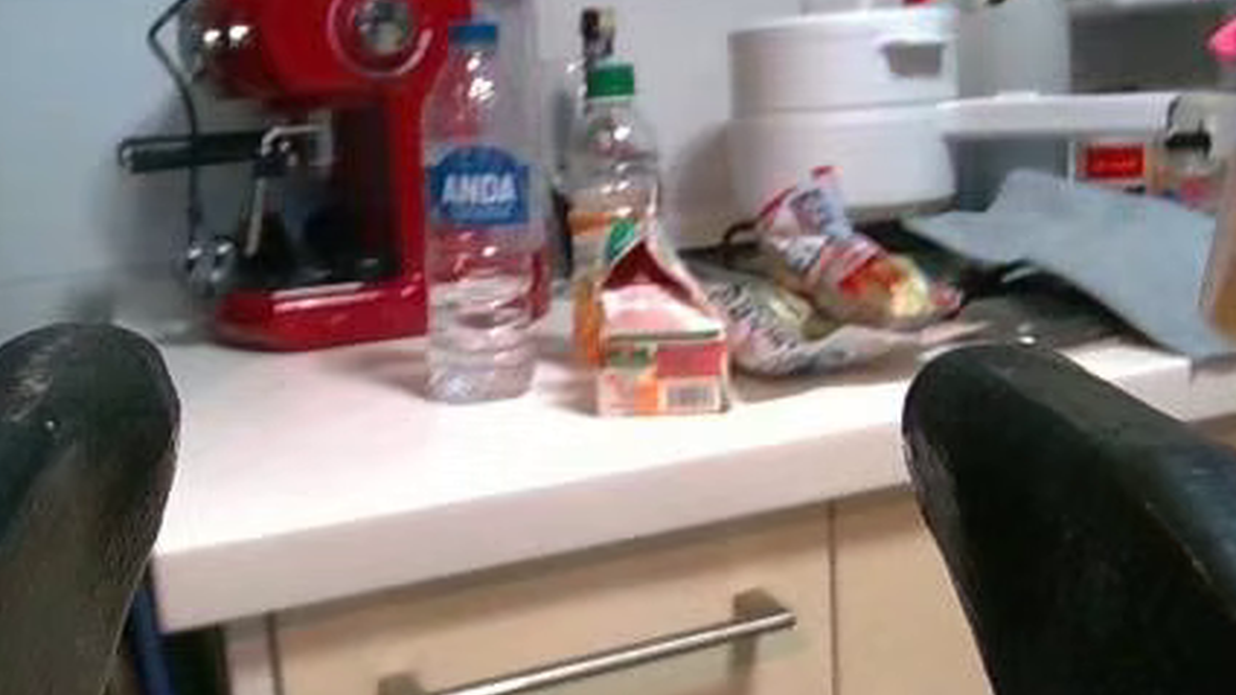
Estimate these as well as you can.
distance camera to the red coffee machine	91.4 cm.
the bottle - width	5.6 cm.
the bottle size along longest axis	20.9 cm.
